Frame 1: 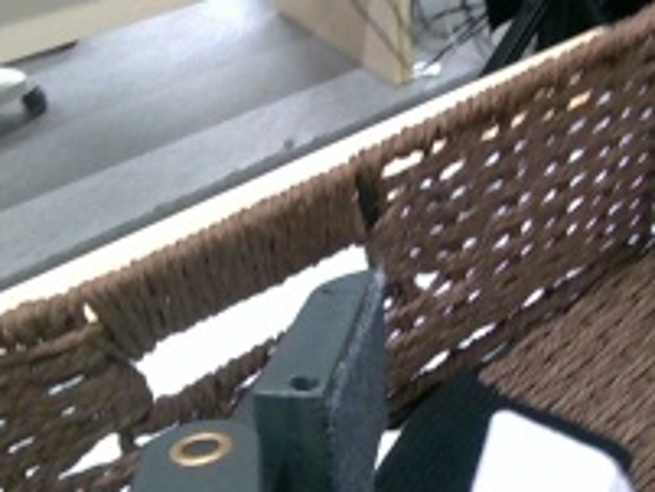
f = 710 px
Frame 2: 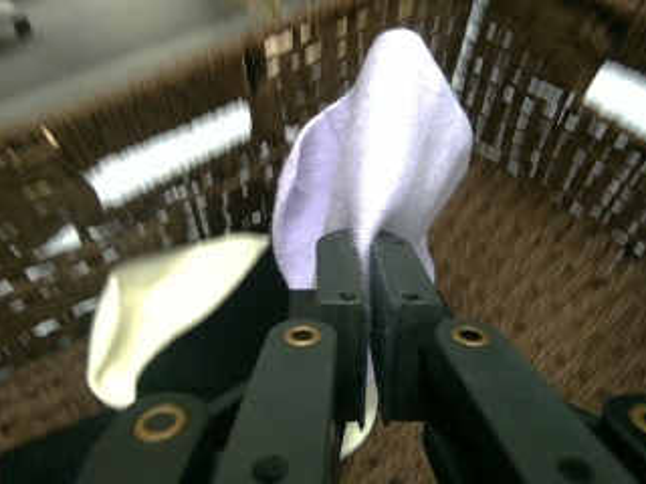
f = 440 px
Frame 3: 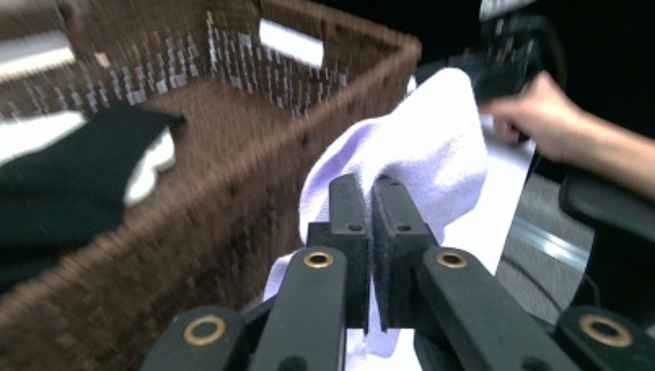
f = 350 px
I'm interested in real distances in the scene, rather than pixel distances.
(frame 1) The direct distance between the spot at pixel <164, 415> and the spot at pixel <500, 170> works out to 13.6 centimeters.
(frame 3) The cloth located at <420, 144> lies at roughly 12.0 centimeters from the camera.
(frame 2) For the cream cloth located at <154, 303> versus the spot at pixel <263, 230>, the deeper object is the spot at pixel <263, 230>.
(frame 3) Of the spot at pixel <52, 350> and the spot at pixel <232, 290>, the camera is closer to the spot at pixel <52, 350>.
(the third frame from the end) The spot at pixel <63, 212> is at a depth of 149.3 centimeters.
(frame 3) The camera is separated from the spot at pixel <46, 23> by 28.3 centimeters.
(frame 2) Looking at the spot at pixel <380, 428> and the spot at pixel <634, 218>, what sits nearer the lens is the spot at pixel <380, 428>.
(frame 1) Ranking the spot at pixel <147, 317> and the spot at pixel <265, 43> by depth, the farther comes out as the spot at pixel <265, 43>.
